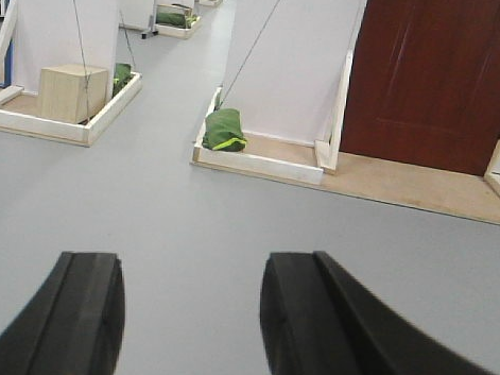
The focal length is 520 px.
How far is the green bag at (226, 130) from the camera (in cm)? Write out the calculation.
Real span: about 18.1 cm
Endpoints: (205, 130), (241, 130)
Apparent span = 241 - 205 = 36 px
Depth = focal length * real span / apparent span = 520 * 18.1 / 36 = 261.4 cm
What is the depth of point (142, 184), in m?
2.314
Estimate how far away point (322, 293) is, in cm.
10.0
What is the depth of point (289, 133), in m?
3.037
